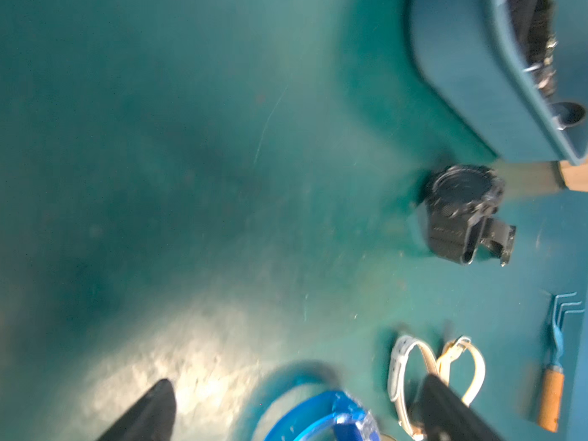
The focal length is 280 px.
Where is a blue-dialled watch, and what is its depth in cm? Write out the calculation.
Position in the image: (329, 409)
Endpoints: (277, 421), (375, 421)
Size in the image = 375 - 277 = 98 px
Real size ~ 5.9 cm
Distance from the camera = focal length * real size / size in the image = 280 * 5.9 / 98 = 16.9 cm
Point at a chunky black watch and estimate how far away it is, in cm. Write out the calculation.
Position in the image: (464, 190)
Endpoints: (469, 263), (472, 165)
Size in the image = sqrt((472 - 469)**2 + (263 - 165)**2) = 98 px
Real size ~ 8.0 cm
Distance from the camera = focal length * real size / size in the image = 280 * 8.0 / 98 = 22.9 cm
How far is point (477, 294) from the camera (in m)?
0.299
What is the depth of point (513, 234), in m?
0.288
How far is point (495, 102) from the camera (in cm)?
20.8
